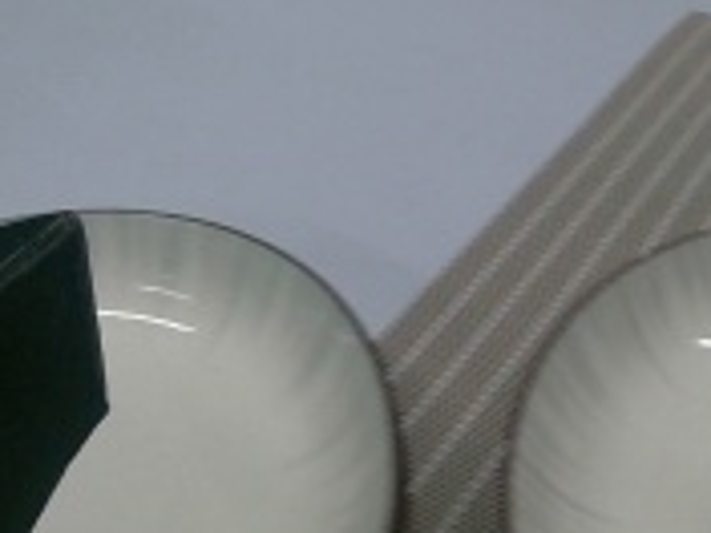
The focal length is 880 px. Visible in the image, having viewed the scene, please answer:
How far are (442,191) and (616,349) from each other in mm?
96

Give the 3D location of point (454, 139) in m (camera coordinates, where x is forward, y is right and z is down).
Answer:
(0.328, 0.038, -0.048)

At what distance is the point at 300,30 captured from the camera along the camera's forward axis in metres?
0.404

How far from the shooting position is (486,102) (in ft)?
1.133

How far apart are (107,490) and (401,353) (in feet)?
0.276

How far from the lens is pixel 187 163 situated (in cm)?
33.1

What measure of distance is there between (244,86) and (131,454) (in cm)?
18.7

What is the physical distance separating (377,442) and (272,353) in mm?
47

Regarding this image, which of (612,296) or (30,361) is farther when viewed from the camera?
(612,296)

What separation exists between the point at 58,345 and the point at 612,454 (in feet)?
0.548

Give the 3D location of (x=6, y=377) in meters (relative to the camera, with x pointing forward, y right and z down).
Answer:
(0.078, -0.029, 0.009)

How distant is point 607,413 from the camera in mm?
224

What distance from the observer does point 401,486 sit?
17.6 cm

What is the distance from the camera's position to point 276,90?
0.365 meters

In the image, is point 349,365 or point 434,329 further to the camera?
point 434,329

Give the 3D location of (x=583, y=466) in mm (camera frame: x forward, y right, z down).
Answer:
(216, 57, 50)

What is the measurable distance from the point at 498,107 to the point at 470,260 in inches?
3.61

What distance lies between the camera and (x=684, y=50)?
36.1 cm

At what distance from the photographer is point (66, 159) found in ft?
1.114

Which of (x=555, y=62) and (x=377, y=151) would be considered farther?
(x=555, y=62)

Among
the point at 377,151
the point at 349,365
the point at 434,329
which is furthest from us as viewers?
the point at 377,151

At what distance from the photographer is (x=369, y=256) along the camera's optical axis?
28.4 cm

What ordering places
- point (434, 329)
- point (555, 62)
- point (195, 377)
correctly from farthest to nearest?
1. point (555, 62)
2. point (434, 329)
3. point (195, 377)
